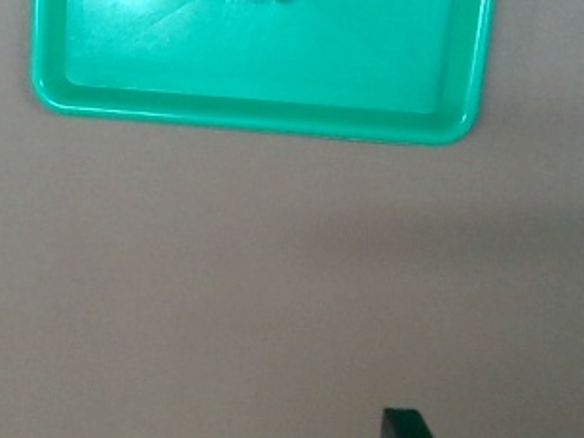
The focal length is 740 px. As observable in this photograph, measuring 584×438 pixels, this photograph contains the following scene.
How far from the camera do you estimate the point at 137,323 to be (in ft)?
2.03

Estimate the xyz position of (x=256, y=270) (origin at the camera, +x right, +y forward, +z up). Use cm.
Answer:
(-3.0, 61.0, -4.1)

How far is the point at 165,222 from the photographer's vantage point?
0.59 m

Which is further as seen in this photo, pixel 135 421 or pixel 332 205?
pixel 135 421

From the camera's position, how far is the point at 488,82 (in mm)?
576

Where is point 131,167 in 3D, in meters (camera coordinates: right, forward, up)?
(-0.130, 0.582, 0.041)

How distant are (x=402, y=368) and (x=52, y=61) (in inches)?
15.03

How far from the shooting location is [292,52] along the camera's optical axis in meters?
0.56

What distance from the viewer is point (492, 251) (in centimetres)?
61.4

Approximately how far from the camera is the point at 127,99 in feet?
1.83

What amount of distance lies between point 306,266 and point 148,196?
0.14 meters

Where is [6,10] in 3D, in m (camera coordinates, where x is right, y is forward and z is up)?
(-0.222, 0.543, 0.163)

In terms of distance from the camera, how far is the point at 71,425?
64.3 centimetres

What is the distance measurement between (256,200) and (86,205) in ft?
0.46

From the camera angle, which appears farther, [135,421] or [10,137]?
[135,421]

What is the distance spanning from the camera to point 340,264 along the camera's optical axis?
611mm

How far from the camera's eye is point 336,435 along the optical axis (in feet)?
2.15

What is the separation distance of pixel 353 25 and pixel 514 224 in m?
0.20

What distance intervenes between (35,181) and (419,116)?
31.1 cm

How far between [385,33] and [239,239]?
0.20 meters
